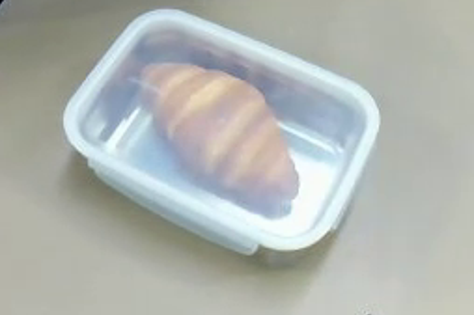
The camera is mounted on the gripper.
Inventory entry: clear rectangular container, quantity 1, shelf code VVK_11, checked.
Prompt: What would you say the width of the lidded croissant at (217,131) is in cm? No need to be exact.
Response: ~7 cm.

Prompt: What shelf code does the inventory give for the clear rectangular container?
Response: VVK_11

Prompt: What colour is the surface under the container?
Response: The surface is a greyish beige.

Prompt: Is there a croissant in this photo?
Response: Yes, there is.

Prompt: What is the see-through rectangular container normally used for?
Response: It is normally used for storing food.

